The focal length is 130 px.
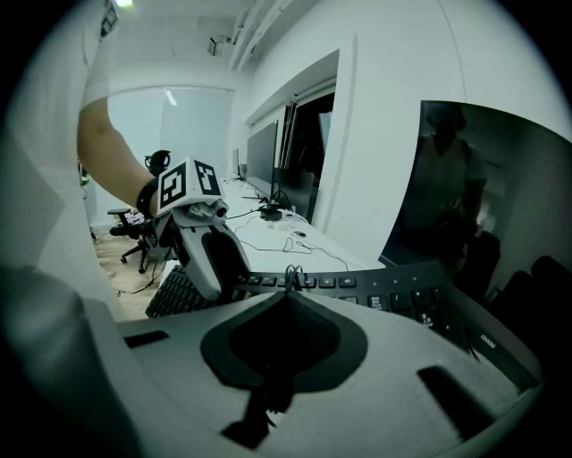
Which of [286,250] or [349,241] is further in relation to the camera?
[349,241]

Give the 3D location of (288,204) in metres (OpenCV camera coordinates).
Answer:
(-0.001, -0.120, 0.796)

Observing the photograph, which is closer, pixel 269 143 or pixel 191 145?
pixel 269 143

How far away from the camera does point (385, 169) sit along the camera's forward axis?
412 millimetres

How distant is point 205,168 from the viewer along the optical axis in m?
0.178

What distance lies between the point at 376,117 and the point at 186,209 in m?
0.673

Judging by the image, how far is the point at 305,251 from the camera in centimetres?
46.8

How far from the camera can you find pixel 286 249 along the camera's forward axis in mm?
469

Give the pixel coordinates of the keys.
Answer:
(401,292)

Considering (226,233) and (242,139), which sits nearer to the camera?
(226,233)

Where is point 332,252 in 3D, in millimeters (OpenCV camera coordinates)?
(165, 105, 481)

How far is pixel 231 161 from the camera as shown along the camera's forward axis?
2.242m

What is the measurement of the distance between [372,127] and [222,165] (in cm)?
245.4

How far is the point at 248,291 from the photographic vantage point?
15.7 centimetres

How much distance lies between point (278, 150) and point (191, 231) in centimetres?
147.7

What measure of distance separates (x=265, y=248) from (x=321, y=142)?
4.112 ft

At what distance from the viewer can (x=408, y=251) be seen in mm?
220

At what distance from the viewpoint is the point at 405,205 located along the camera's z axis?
22.3cm
